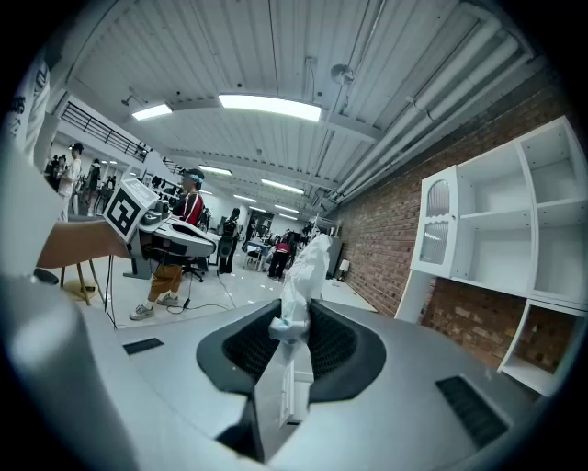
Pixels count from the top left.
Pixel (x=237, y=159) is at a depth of 10.9 feet.
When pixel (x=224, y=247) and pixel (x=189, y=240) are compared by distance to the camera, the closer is pixel (x=189, y=240).
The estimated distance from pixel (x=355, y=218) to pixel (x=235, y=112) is 9.5 feet.
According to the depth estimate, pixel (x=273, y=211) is 15.6 feet from the camera.
